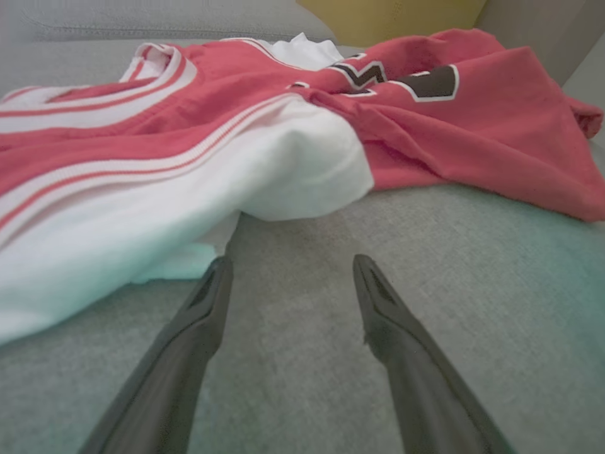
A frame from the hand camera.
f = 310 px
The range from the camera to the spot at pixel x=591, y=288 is seven inches.
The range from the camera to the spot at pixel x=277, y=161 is four inches.
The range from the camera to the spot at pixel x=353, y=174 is four inches.
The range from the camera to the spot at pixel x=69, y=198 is four inches.
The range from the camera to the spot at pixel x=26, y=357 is three inches.
